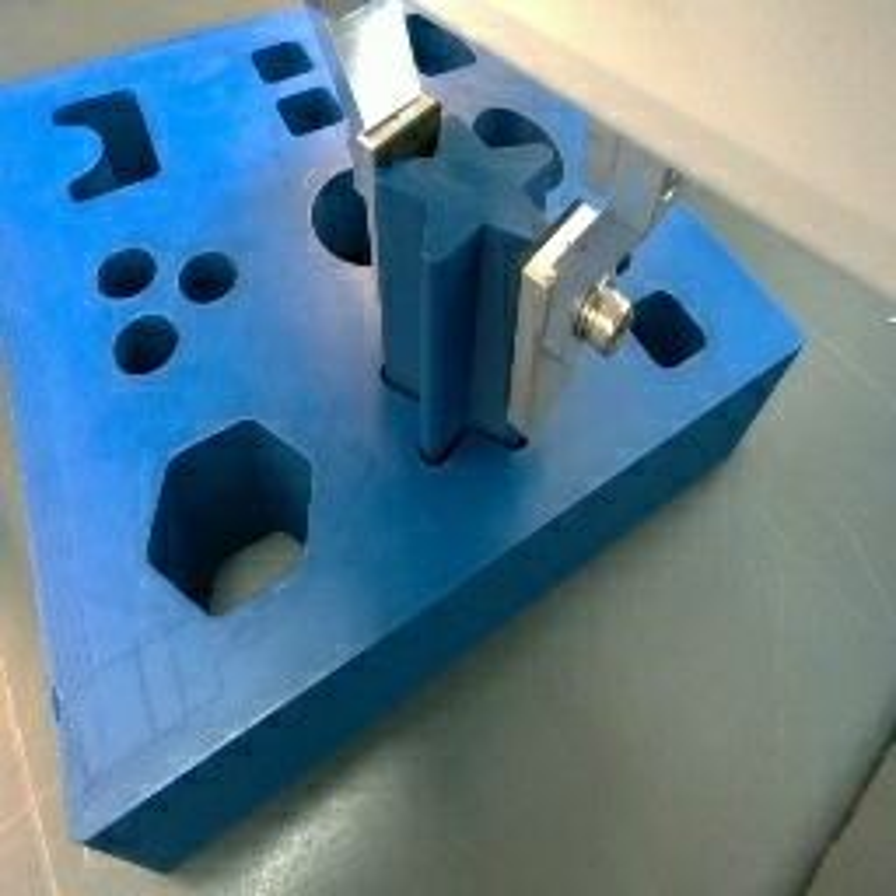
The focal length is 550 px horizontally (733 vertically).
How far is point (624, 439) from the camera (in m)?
0.160
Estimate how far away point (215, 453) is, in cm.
15.8
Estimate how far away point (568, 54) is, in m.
0.082
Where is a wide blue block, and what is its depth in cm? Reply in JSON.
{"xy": [194, 379], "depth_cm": 16.2}
